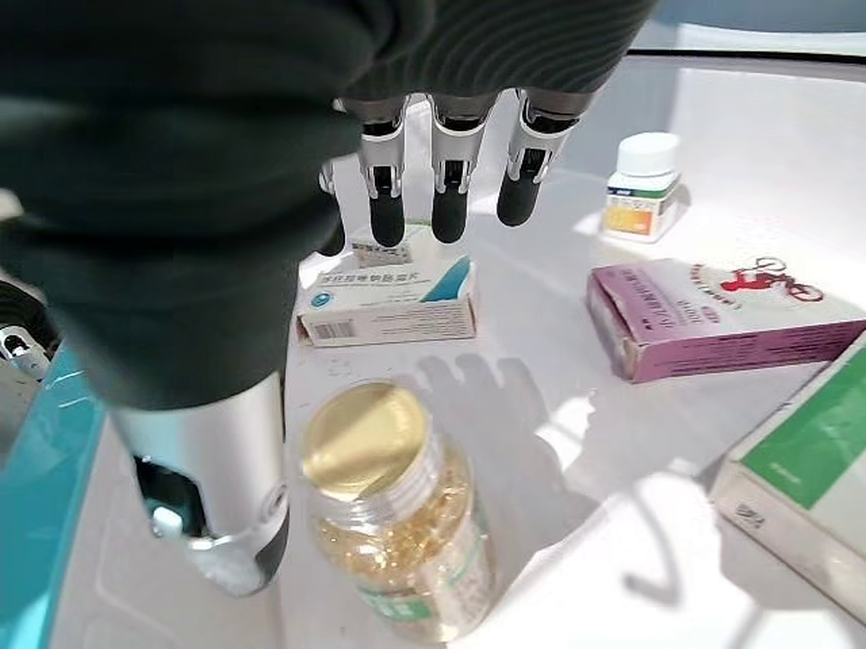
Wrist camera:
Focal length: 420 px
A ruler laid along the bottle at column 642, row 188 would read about 7.8 cm.
